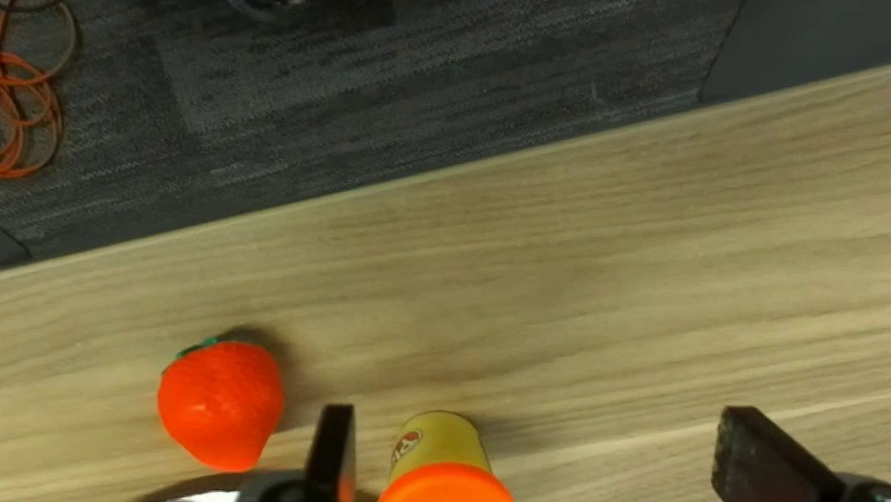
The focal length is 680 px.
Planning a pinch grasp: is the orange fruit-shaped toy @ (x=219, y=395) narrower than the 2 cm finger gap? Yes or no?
no
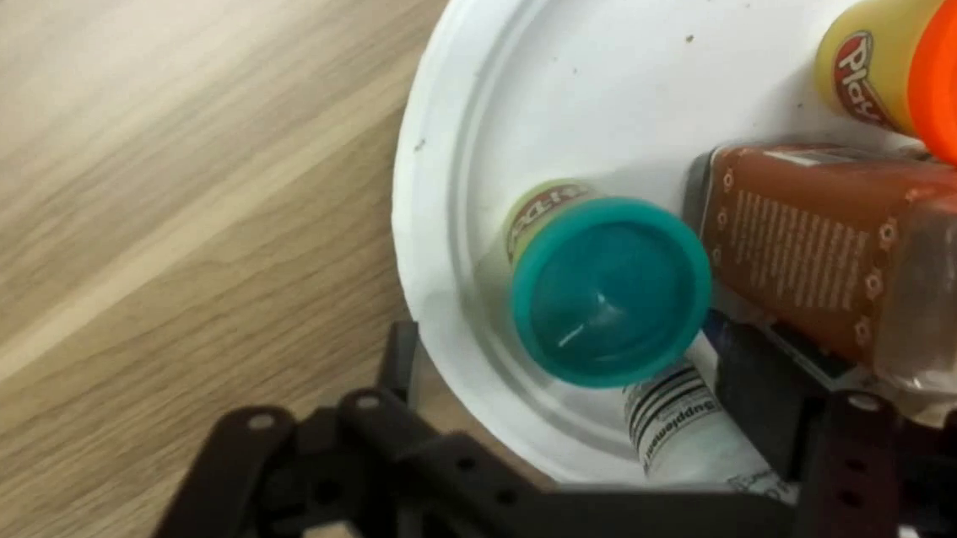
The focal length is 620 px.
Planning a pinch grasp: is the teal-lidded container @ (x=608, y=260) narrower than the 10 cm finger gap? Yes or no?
yes
